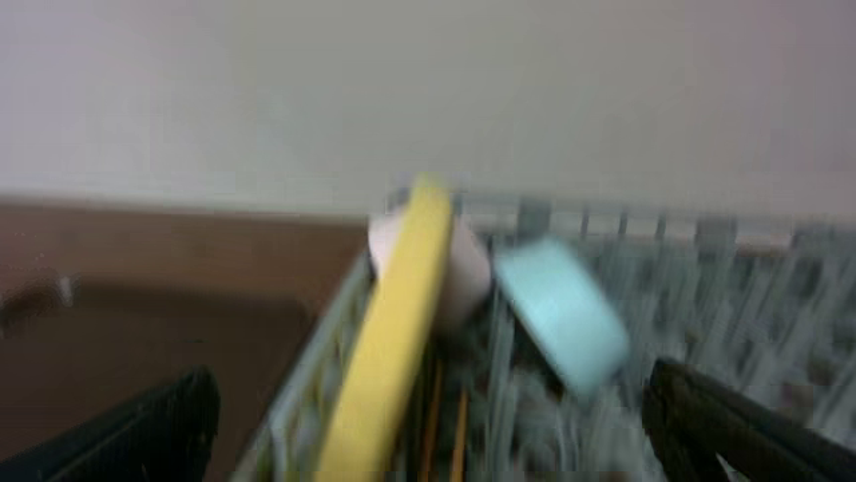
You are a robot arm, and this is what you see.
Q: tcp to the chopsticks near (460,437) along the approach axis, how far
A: Around 13.2 cm.
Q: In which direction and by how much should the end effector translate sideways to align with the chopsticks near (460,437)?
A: Right by 2.3 cm.
